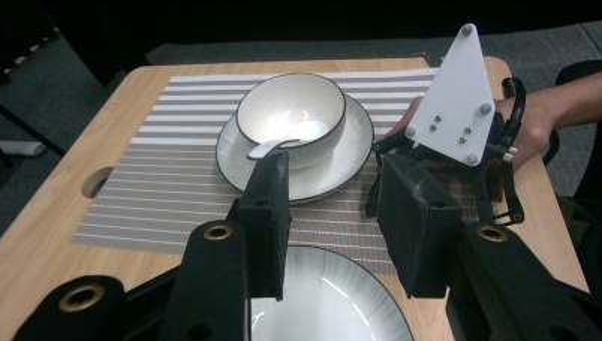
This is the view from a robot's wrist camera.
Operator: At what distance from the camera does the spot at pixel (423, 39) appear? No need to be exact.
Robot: Roughly 139 cm.
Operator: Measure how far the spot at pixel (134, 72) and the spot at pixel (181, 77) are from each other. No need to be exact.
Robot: Roughly 10 cm.
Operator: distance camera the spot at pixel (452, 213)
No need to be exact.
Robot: Roughly 7 cm.
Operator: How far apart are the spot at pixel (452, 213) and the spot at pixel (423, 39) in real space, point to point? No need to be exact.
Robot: Roughly 152 cm.
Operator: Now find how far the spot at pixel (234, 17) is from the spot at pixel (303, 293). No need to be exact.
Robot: Roughly 139 cm.
